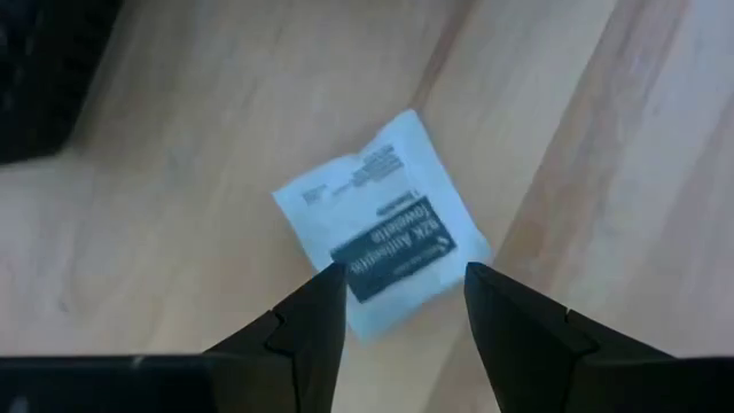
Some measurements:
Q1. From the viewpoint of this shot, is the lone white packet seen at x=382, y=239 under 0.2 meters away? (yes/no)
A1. Yes

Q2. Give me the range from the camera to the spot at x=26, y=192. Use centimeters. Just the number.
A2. 11.9

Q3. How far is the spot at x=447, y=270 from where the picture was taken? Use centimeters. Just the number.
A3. 12.5

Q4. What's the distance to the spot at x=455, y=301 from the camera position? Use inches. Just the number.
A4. 5.0

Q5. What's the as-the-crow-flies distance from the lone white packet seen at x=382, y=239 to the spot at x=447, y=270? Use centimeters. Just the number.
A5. 2.5

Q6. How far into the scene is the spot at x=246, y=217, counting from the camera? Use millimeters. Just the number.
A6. 123

